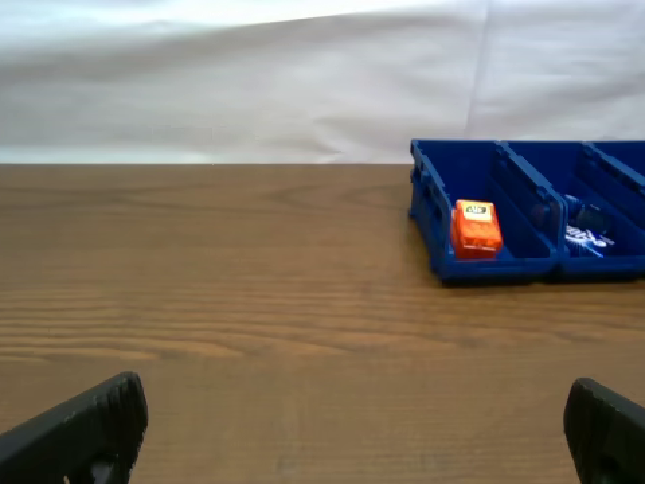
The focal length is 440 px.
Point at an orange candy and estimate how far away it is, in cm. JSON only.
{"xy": [477, 237], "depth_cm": 37.9}
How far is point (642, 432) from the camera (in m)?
0.070
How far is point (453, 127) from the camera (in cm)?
58.4
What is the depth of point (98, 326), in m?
0.336
